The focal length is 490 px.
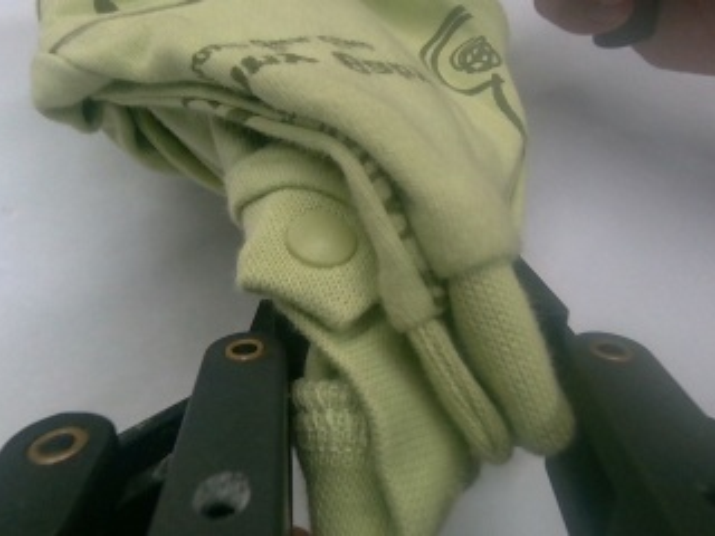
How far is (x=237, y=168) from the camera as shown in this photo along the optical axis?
8.3 centimetres

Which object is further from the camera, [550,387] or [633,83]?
[633,83]

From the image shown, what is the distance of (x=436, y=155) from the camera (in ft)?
0.24

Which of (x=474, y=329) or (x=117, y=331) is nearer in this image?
(x=474, y=329)

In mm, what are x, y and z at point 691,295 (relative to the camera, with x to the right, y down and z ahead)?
(114, 10, 167)

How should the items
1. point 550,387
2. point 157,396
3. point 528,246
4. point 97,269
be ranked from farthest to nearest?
point 528,246 → point 97,269 → point 157,396 → point 550,387

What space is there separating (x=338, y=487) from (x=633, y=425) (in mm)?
41

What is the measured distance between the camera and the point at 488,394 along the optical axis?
0.07 meters

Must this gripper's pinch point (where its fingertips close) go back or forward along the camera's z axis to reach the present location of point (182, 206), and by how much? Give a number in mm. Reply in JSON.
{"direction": "forward", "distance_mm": 47}

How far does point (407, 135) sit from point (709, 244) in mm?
169

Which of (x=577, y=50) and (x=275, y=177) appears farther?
(x=577, y=50)

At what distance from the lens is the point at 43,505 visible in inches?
1.96

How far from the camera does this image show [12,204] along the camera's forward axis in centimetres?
15.0

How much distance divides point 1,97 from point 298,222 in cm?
17.1

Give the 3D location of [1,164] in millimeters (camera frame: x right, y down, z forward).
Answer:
(-120, -35, 159)

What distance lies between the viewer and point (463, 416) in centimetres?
7.3

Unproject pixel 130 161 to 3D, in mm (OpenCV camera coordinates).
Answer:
(-79, -37, 168)

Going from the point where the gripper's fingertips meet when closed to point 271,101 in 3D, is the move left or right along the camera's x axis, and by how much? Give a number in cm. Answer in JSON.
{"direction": "left", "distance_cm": 2.1}

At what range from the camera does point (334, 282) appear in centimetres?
7.6

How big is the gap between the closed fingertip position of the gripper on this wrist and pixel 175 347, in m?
0.06

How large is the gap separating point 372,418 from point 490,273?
0.03m

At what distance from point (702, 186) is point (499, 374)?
0.19m

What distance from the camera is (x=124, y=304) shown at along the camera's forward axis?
0.431 feet

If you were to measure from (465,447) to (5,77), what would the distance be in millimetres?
217

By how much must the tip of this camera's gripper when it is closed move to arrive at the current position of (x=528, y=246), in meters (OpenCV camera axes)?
(0.052, -0.009, 0.059)

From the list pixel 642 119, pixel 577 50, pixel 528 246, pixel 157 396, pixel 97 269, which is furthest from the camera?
pixel 577 50

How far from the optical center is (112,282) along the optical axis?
13.6 centimetres
